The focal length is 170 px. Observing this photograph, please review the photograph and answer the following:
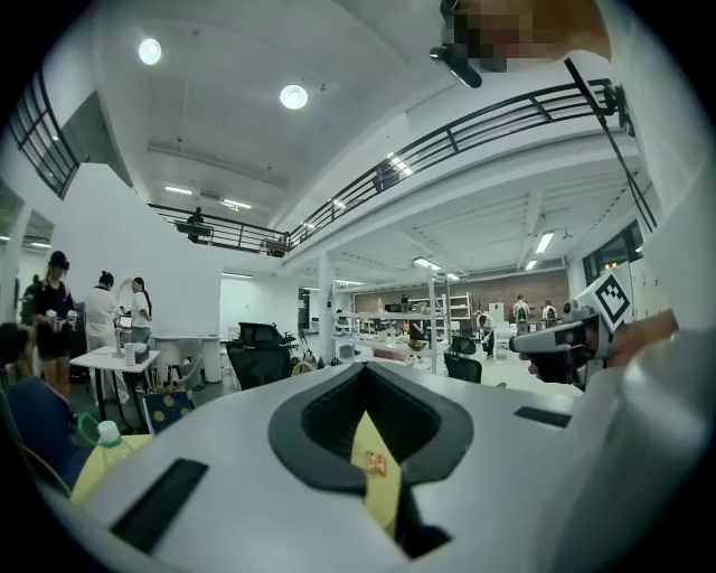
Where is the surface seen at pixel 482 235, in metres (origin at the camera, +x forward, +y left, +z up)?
(2.918, -2.482, 0.959)

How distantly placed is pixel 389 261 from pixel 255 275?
4460 mm

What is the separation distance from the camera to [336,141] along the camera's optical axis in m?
3.638

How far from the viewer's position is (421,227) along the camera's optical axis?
9.327 ft

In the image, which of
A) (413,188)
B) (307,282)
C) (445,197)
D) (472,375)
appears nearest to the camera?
(472,375)

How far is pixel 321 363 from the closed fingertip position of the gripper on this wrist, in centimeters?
294.1

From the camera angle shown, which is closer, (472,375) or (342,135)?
(472,375)

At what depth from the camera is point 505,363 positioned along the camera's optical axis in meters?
3.177

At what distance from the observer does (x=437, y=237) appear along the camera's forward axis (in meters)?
3.206

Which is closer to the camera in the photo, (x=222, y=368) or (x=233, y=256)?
(x=222, y=368)

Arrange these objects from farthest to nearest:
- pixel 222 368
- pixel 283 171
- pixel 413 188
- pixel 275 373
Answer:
pixel 283 171, pixel 222 368, pixel 413 188, pixel 275 373

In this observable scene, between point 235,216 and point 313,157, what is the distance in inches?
177.84

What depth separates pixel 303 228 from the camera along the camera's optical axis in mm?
4894

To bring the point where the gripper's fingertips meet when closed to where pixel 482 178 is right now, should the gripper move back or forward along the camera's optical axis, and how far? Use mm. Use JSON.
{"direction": "forward", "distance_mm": 1228}

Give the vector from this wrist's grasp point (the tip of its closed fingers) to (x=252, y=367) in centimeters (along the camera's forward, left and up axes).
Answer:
(90.4, 77.3, -55.1)

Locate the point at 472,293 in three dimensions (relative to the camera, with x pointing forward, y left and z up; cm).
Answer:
(604.3, -451.6, -43.3)

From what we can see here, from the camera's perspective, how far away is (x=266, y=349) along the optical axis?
3.342 feet

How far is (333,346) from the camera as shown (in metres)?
3.062

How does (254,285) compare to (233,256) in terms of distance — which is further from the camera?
(254,285)

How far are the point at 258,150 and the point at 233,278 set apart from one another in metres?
4.050

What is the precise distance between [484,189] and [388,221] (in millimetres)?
1221

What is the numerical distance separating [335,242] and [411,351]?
2232 millimetres

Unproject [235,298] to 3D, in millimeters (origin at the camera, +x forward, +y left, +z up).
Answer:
(4675, 3952, -487)

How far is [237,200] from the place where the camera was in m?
5.714

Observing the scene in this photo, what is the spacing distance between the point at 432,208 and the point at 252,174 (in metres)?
6.228

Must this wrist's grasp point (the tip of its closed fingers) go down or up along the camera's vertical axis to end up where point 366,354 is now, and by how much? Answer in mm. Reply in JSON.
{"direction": "down", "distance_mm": 1400}

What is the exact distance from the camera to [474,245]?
11.279 ft
